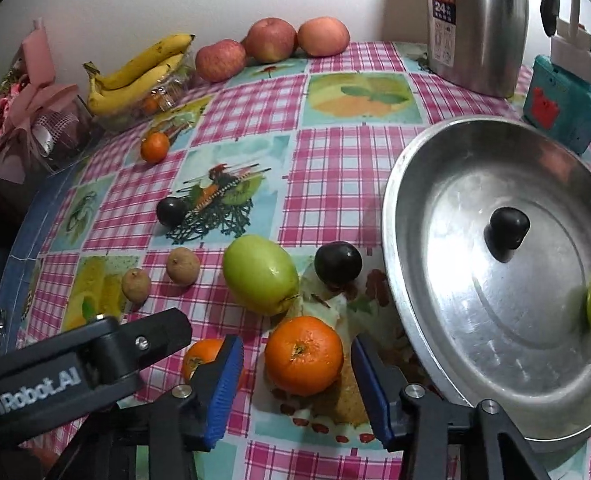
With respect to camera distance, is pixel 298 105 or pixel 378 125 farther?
pixel 298 105

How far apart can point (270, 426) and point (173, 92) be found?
43.6 cm

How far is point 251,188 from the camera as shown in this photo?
8.40 inches

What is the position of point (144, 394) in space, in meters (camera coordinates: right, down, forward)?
(-0.110, 0.108, 0.147)

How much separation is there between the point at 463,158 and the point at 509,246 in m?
0.077

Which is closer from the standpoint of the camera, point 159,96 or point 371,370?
point 371,370

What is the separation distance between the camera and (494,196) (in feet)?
0.528

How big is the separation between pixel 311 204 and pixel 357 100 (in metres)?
0.139

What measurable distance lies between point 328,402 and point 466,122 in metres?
0.216

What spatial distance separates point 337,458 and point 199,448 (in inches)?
3.64

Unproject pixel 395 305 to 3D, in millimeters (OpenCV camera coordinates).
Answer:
(46, 29, 113)

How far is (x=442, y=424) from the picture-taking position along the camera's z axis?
0.052m

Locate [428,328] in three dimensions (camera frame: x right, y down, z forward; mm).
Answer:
(65, 41, 114)

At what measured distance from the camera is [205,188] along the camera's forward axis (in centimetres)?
23.1

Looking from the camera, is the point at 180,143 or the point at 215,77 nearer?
the point at 180,143

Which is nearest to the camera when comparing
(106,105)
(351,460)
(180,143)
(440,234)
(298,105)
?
(351,460)

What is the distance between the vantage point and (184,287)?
0.604 feet

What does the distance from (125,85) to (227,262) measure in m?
0.437

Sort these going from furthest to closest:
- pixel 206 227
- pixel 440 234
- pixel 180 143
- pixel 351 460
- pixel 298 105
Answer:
1. pixel 180 143
2. pixel 298 105
3. pixel 206 227
4. pixel 440 234
5. pixel 351 460

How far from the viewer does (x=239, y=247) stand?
5.78 inches

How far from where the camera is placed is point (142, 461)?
0.117 meters

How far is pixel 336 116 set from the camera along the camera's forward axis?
0.776ft

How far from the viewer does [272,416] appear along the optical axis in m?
0.127
